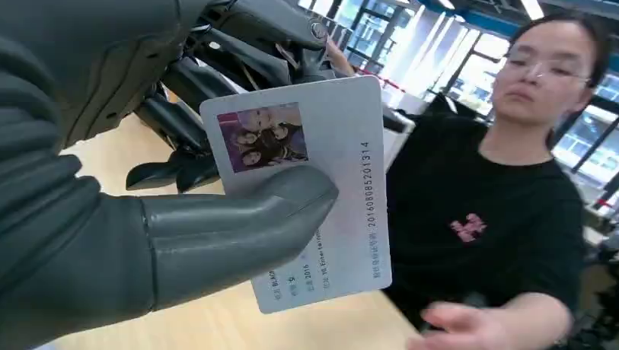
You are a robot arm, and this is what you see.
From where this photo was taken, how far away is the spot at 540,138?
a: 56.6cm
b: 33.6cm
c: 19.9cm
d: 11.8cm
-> a
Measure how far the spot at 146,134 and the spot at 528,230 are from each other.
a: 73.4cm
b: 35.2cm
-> a
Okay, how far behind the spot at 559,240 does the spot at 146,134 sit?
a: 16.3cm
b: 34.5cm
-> a
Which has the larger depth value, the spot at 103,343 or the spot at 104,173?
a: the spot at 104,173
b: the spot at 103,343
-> a
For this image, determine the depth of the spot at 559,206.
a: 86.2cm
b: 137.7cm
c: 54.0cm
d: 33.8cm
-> c
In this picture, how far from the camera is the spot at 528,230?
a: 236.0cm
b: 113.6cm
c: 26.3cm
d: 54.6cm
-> d
